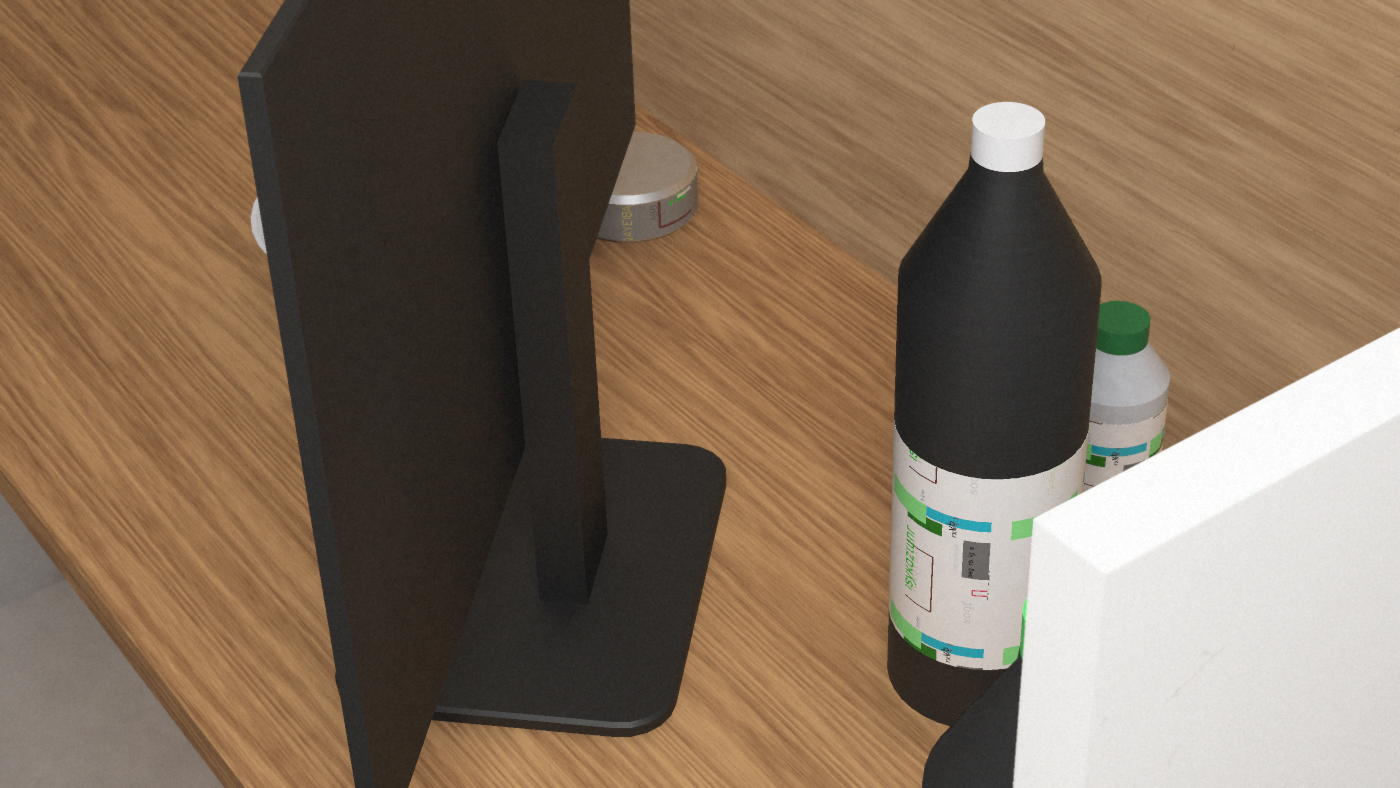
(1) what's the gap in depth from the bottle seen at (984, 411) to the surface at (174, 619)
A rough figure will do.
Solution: 0.2 m.
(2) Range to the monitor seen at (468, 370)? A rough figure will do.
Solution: 1.0 m.
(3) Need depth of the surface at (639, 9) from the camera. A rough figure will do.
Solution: 2.0 m.
